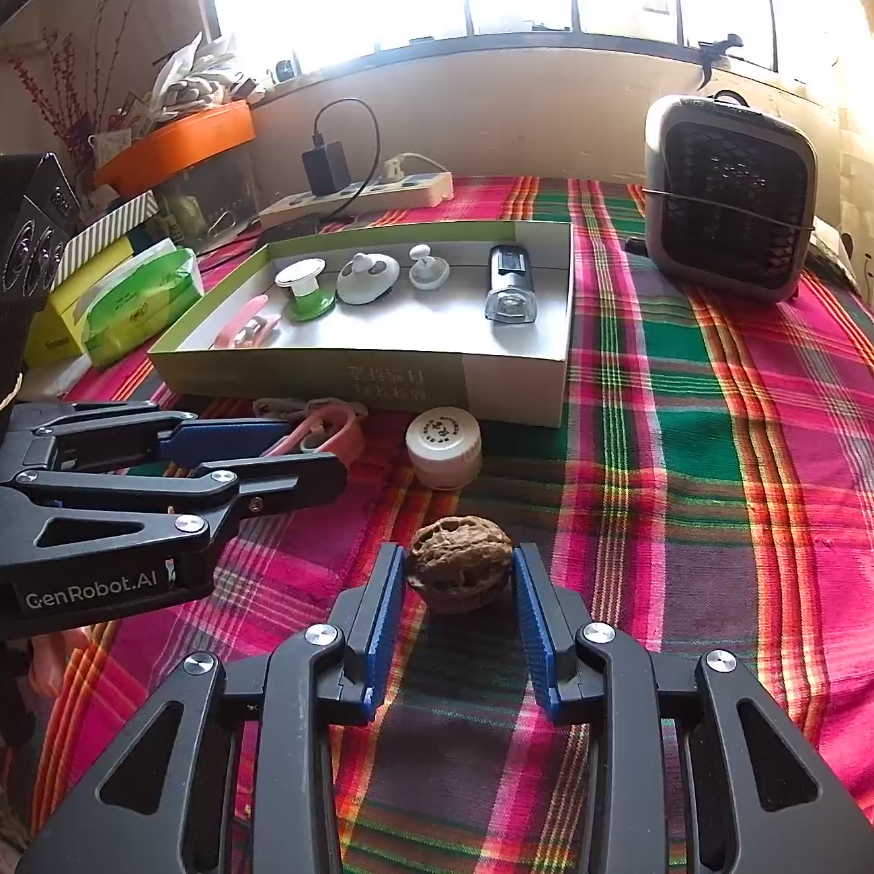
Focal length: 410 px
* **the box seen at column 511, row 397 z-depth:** 15.9 cm.
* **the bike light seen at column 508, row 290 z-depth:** 20.1 cm.
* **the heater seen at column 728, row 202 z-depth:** 17.6 cm.
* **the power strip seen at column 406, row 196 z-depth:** 38.7 cm.
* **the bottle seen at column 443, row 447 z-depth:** 14.3 cm.
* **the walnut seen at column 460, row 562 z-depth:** 10.8 cm.
